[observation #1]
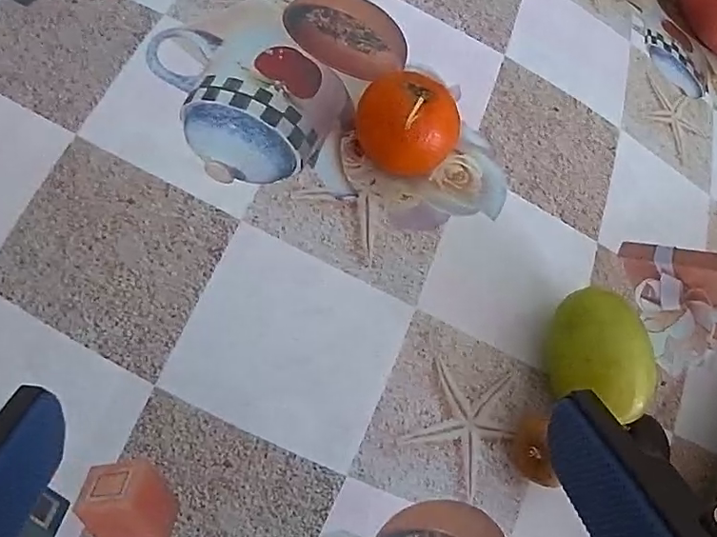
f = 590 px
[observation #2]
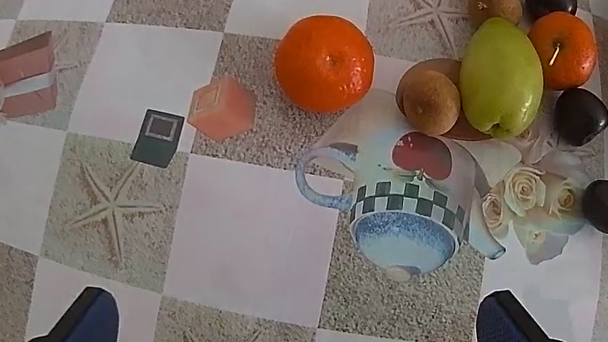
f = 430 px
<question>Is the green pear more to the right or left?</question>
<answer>right</answer>
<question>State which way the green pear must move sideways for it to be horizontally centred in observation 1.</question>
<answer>left</answer>
